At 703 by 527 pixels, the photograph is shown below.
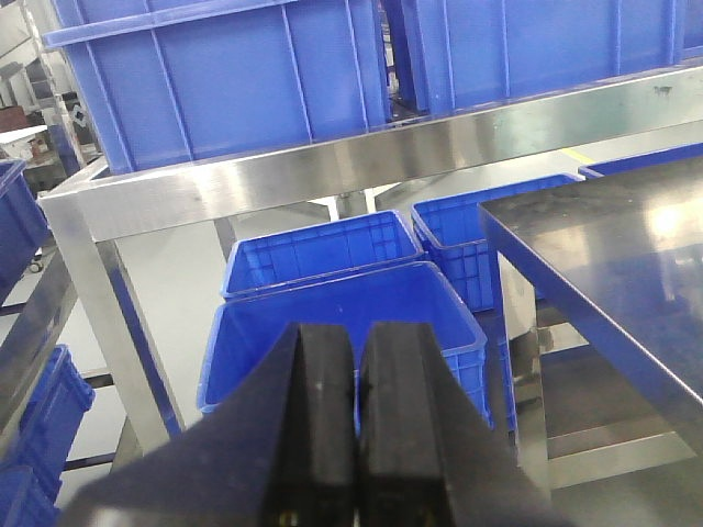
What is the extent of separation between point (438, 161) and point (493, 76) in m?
0.13

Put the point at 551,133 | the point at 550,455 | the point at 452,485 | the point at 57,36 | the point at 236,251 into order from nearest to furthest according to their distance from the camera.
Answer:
the point at 452,485
the point at 57,36
the point at 551,133
the point at 550,455
the point at 236,251

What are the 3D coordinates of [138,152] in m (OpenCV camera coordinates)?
(-0.224, -0.097, 0.607)

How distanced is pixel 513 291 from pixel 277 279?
2.706ft

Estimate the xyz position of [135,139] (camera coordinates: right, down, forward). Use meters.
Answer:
(-0.226, -0.110, 0.602)

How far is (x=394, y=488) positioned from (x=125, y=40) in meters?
0.59

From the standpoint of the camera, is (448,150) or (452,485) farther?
(448,150)

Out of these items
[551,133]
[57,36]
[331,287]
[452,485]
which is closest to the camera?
[452,485]

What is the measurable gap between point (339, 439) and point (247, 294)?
0.98 m

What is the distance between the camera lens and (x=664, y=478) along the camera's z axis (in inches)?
41.69

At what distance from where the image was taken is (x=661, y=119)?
1.973 ft

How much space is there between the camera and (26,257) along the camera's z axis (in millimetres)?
1044

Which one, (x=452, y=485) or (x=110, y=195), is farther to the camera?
(x=110, y=195)

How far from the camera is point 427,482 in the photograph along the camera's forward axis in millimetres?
72

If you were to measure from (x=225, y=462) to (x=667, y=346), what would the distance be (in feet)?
1.14

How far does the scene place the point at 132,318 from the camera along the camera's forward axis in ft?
2.00

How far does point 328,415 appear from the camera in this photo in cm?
9.1

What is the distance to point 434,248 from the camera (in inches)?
43.52

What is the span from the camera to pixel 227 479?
63 millimetres

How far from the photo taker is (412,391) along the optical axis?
0.09 m

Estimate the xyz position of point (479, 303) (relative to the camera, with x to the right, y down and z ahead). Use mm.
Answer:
(295, 136, 1148)

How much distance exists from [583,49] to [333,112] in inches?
11.81

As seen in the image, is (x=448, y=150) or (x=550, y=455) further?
(x=550, y=455)
